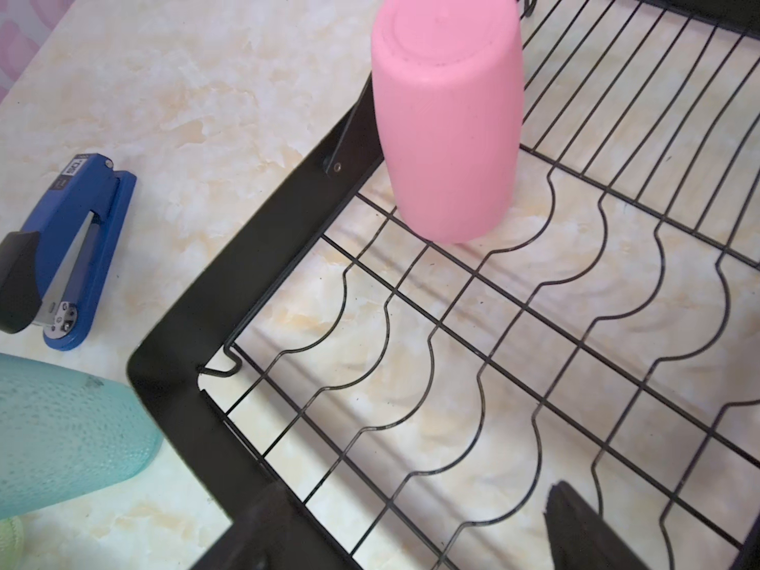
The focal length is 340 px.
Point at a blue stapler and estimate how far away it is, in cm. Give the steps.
Location: (51, 249)
Opposite edges: (21, 330), (94, 153)
Size in pixels = √((94 - 21)² + (330 - 153)²) = 191 px
True size ≈ 14.1 cm
Distance from the camera = focal length · true size / size in pixels = 340 · 14.1 / 191 = 25.1 cm
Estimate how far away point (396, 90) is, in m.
0.138
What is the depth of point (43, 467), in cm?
17.1
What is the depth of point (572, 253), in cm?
21.1
